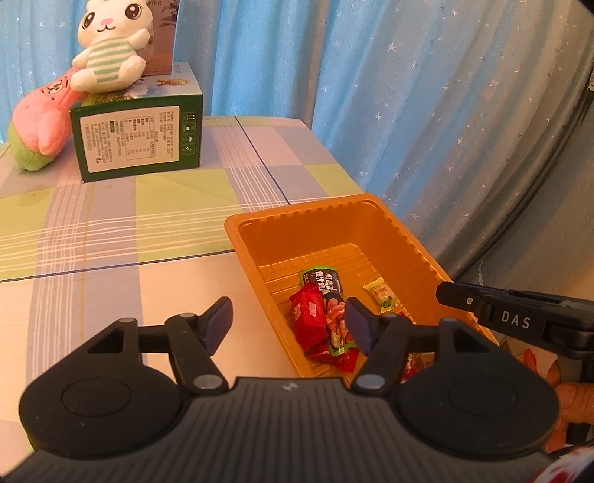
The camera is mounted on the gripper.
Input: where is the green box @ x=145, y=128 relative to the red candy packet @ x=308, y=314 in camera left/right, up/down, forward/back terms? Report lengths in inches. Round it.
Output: left 9, then up 9, then forward 3
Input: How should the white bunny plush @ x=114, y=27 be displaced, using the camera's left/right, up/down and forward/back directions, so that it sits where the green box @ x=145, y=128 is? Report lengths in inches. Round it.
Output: right 1, then down 5, then forward 4
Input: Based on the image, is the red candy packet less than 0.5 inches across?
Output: Nope.
